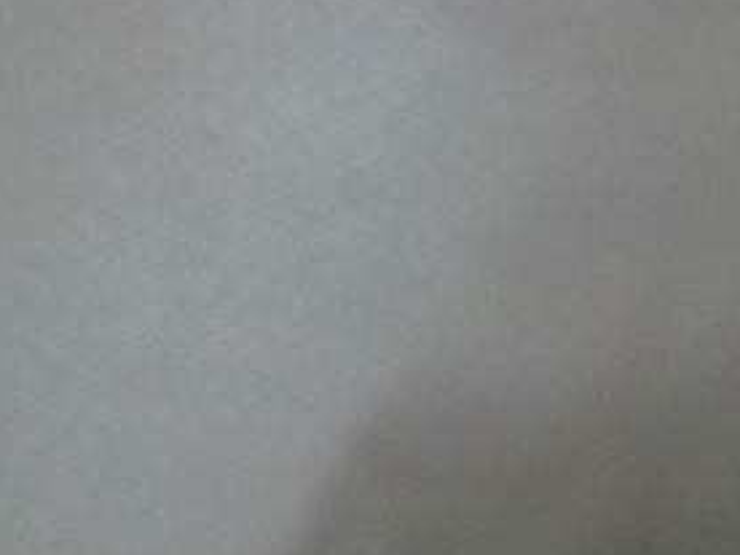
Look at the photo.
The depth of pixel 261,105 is 31 cm.
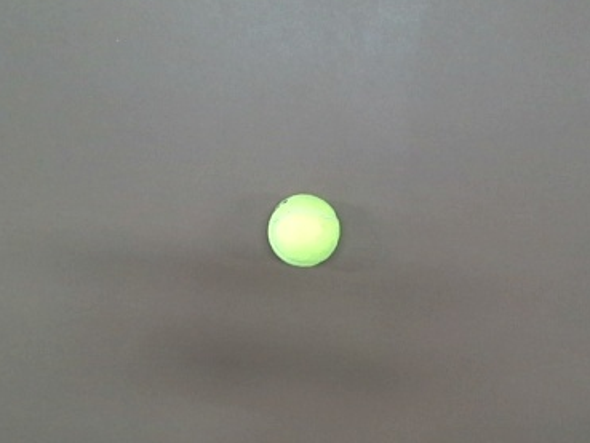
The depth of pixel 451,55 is 57 cm.
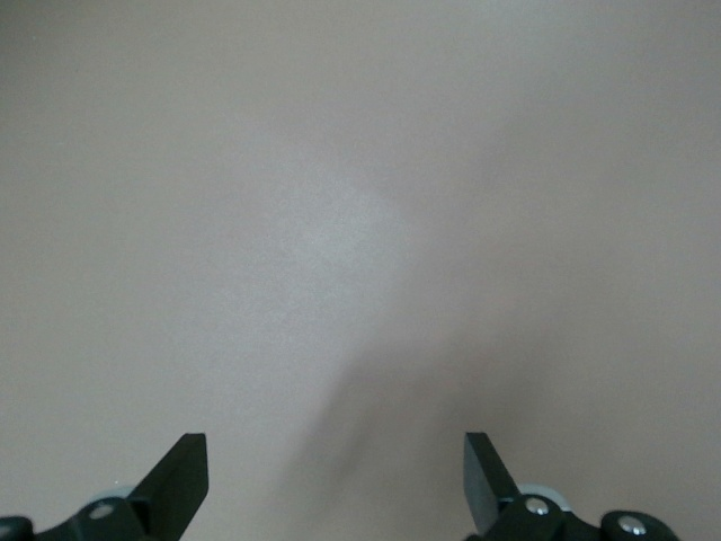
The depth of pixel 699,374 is 29 cm.
